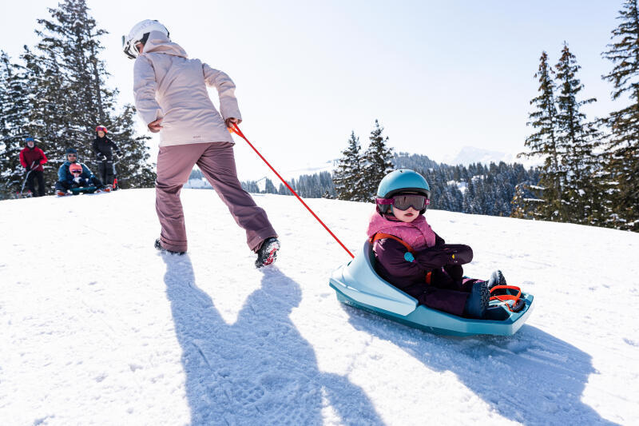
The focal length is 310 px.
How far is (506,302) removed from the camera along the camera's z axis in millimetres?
2150

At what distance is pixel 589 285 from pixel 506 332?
180 centimetres

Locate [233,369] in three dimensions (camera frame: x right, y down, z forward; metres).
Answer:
(-0.48, 0.87, 1.73)

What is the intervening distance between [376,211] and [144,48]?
2.78 m

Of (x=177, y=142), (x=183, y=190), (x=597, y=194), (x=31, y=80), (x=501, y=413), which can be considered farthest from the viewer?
(x=31, y=80)

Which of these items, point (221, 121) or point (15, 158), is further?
point (15, 158)

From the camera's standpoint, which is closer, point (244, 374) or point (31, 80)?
point (244, 374)

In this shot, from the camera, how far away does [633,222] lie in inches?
600

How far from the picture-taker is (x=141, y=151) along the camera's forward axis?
67.4ft

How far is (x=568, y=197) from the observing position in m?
18.2

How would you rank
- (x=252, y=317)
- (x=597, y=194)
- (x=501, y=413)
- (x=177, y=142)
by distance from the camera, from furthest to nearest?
1. (x=597, y=194)
2. (x=177, y=142)
3. (x=252, y=317)
4. (x=501, y=413)

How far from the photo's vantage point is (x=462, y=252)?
6.98 ft

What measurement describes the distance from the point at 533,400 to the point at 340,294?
1.31m

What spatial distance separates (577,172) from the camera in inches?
734

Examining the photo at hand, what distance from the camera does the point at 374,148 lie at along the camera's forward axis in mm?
26609

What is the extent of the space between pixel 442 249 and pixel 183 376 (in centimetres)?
174

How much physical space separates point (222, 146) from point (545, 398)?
10.5ft

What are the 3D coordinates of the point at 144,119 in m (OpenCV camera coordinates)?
(-1.55, -0.83, 2.77)

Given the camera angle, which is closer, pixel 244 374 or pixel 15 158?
pixel 244 374

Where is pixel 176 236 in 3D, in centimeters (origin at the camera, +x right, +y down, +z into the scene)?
(-156, 26, 342)

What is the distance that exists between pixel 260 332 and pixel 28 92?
102 feet

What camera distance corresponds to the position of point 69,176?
8938 mm

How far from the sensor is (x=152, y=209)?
5418mm
